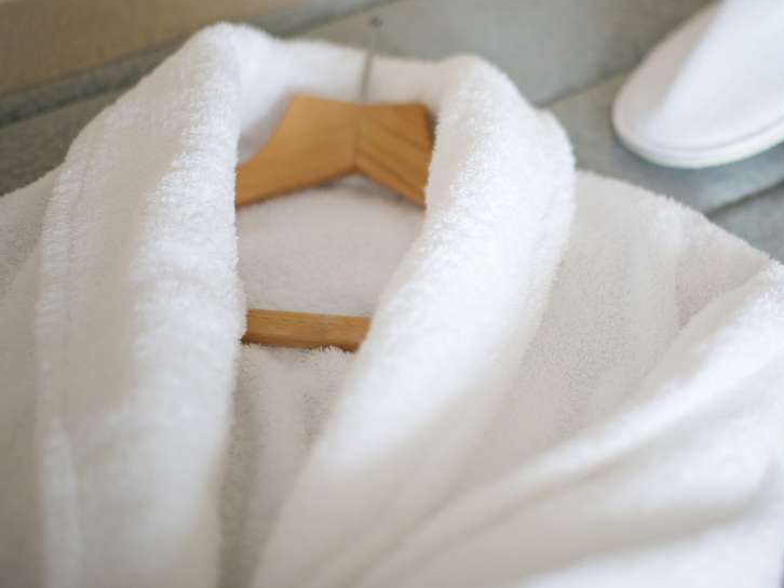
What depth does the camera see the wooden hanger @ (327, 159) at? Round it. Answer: Approximately 0.62 meters.
